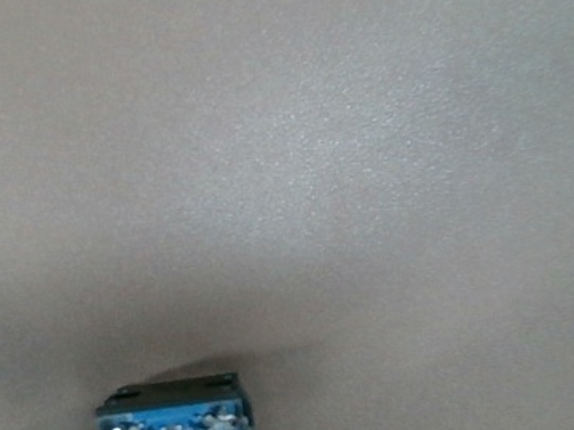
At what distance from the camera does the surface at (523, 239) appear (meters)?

0.169

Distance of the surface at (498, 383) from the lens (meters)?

0.167

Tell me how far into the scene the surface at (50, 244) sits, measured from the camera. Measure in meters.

0.157

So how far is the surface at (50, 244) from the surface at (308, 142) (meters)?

0.073

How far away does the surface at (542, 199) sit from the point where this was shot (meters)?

0.170

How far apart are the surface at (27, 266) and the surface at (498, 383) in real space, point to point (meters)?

0.128

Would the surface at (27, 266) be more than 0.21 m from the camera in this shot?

No

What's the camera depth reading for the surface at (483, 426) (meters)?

0.166

